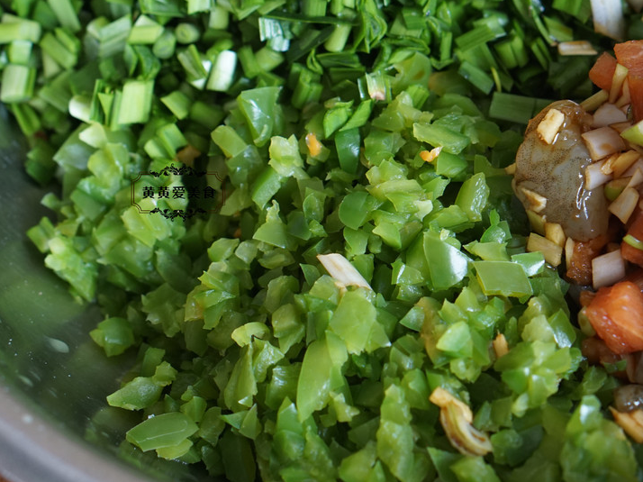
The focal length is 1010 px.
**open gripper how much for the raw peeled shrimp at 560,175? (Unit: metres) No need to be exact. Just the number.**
0.02

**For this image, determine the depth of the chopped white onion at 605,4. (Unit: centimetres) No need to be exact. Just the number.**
25

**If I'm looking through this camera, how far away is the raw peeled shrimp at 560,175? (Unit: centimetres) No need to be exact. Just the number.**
22

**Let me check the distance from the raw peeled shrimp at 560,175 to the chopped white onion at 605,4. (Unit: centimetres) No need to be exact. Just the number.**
5

